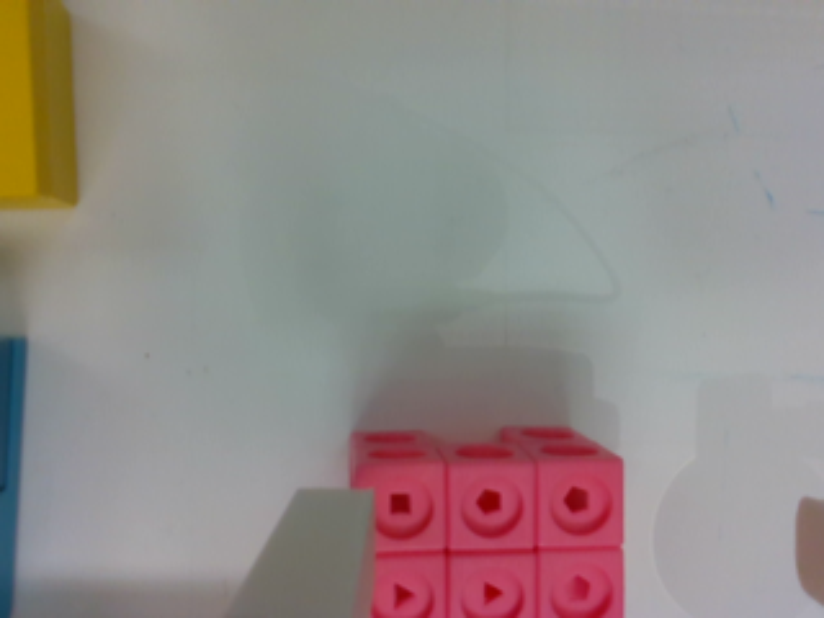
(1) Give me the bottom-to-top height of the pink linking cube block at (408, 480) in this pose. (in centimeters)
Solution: 3.9
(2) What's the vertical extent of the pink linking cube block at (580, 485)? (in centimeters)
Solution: 3.9
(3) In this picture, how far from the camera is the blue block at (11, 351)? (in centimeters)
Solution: 18.9
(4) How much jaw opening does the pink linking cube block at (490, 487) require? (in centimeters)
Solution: 1.9
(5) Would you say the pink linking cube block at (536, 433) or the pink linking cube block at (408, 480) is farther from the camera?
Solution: pink linking cube block at (536, 433)
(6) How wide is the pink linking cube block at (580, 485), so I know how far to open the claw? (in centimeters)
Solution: 1.9
